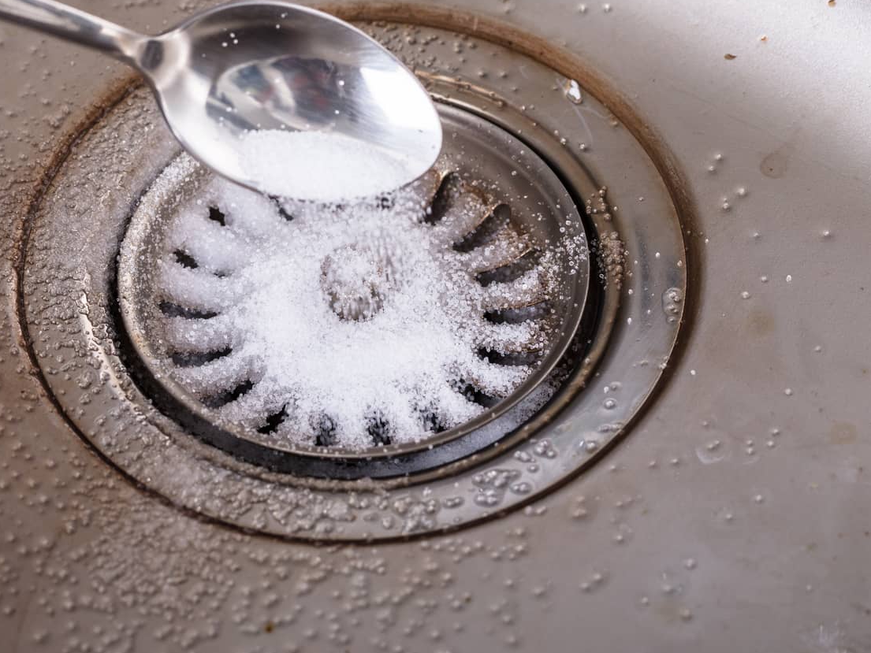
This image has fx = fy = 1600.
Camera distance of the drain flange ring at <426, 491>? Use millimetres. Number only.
253
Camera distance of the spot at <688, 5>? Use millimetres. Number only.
302
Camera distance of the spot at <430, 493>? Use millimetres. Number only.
253
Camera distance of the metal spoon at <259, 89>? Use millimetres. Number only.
254
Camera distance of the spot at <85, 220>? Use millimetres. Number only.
281
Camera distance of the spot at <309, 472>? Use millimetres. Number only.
259
